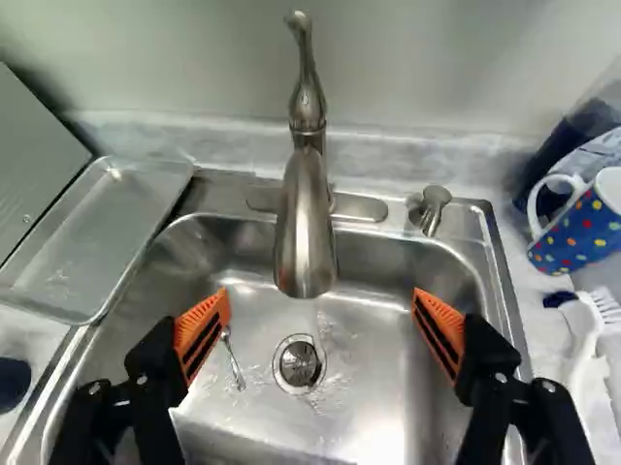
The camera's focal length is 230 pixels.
[INFO] the drain at (298, 367) span across: 99 mm
[INFO] the faucet at (305, 257) depth: 155 mm
[INFO] the faucet at (305, 257) distance from the shallow rectangular metal tray at (63, 275): 438 mm
[INFO] the shallow rectangular metal tray depth value: 346 mm
